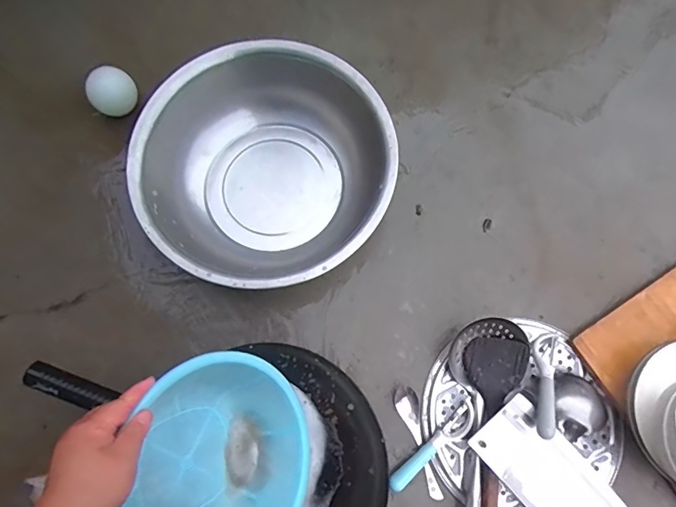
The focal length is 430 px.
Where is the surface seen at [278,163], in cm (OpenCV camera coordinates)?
(-10.2, -15.5, 75.1)

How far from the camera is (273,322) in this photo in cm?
67.9

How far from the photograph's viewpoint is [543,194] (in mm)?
731

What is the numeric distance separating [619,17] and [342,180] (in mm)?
601

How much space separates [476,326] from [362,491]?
0.28 m

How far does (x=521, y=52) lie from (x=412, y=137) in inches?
10.58

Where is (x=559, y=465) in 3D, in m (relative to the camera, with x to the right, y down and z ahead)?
(0.307, 0.294, 0.600)

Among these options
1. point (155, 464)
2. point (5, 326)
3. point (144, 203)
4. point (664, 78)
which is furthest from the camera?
point (664, 78)

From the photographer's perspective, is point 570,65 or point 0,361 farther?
point 570,65

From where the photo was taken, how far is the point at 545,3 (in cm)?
81.2

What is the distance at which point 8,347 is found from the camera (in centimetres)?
66.6

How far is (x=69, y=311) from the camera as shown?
68.8 centimetres

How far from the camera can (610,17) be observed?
0.80 meters

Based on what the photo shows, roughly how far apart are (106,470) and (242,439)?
25.2 centimetres

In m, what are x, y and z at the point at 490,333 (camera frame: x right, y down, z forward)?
(0.225, 0.118, 0.640)

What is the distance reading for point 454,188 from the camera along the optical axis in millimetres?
744

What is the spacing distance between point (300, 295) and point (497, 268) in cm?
32.0

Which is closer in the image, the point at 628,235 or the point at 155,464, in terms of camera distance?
the point at 155,464

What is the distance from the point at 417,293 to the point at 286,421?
0.28 metres

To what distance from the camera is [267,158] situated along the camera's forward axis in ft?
2.46

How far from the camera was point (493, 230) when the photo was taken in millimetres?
715

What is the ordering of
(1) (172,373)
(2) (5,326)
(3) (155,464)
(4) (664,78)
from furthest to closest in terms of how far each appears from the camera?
1. (4) (664,78)
2. (2) (5,326)
3. (3) (155,464)
4. (1) (172,373)

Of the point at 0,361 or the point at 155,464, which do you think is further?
the point at 0,361
